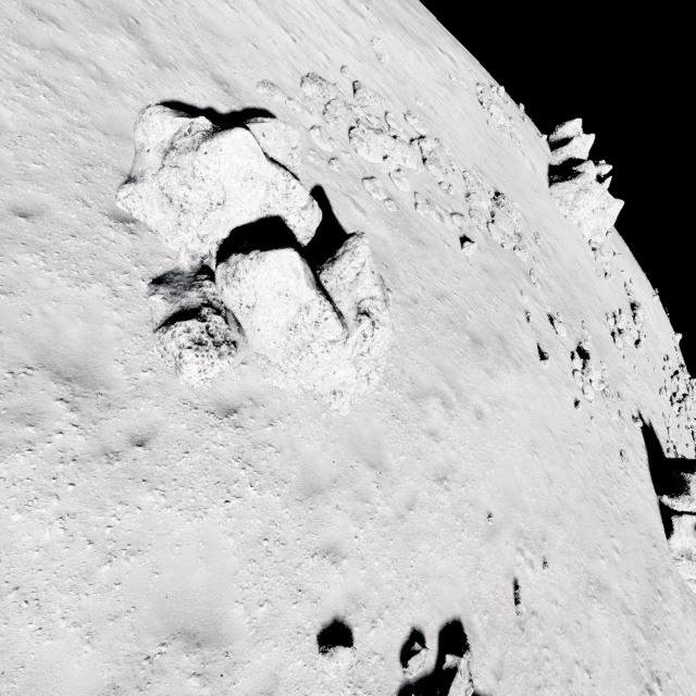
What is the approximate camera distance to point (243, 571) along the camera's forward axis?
5.49 meters

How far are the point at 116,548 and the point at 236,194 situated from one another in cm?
599

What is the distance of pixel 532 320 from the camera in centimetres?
1580

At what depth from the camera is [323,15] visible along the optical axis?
50.7 ft

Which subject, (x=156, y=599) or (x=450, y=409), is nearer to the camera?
(x=156, y=599)

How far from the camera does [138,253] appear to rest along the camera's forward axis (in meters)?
6.50

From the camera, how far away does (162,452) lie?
541 centimetres

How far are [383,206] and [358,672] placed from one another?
12423 mm

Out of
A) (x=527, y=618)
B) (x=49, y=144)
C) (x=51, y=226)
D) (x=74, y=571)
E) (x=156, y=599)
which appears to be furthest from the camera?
(x=527, y=618)

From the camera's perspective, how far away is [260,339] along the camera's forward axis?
22.1 feet

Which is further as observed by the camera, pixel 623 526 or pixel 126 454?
pixel 623 526

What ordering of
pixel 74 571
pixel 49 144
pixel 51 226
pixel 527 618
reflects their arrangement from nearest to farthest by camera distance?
pixel 74 571
pixel 51 226
pixel 49 144
pixel 527 618

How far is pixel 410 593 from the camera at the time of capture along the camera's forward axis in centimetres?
722

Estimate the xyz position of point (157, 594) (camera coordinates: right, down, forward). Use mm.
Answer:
(-2603, 3359, 4746)

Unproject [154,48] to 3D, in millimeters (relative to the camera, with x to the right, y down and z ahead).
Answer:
(-4945, -7674, 8914)

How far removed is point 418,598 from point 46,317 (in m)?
8.55

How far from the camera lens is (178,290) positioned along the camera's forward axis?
6.38m

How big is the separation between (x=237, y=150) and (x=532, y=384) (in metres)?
13.3

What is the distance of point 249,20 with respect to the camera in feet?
39.5

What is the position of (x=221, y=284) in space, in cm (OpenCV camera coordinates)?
(-229, -115, 629)

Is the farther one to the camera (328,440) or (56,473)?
(328,440)

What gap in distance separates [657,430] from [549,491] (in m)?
17.5

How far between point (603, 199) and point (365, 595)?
95.6ft
